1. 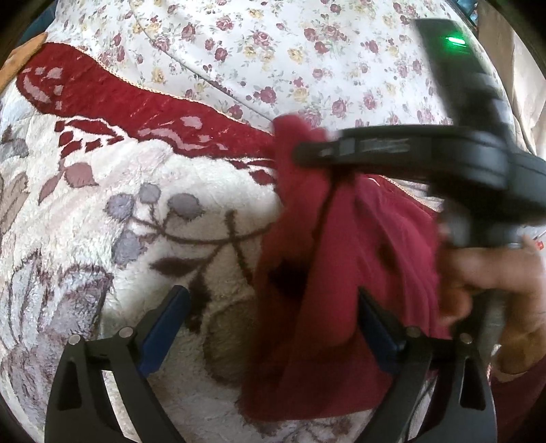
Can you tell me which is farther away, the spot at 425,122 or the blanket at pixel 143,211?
the spot at 425,122
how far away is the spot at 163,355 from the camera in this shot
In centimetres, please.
7.1 cm
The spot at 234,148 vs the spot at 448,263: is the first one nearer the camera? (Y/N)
N
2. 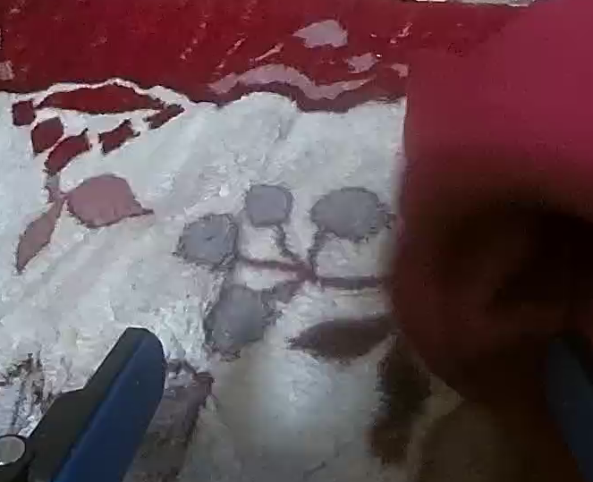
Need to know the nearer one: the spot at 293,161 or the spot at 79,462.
the spot at 79,462
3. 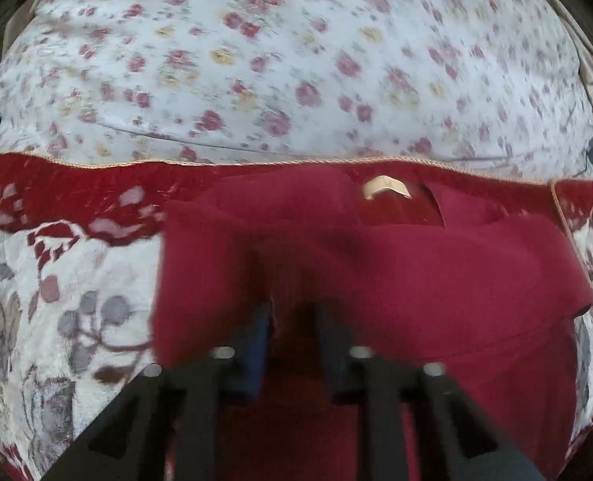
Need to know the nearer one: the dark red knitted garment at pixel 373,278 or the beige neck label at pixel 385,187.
the dark red knitted garment
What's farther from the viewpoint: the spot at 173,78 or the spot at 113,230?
the spot at 173,78
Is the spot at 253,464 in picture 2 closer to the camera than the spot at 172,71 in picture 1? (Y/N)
Y
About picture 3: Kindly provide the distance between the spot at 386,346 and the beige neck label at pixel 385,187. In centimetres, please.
15.4 cm
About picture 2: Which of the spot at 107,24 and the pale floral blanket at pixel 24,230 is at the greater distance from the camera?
the spot at 107,24
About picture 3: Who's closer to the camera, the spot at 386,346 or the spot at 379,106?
the spot at 386,346
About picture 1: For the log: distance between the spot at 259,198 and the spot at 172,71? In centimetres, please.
25.0 cm
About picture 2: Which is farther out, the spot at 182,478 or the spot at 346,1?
the spot at 346,1
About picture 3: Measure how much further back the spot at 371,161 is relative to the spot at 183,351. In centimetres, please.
17.2 cm
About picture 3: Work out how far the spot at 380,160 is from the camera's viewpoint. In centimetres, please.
27.2 cm
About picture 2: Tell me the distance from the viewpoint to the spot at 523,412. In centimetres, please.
12.5 cm
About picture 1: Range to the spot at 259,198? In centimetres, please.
18.3 cm
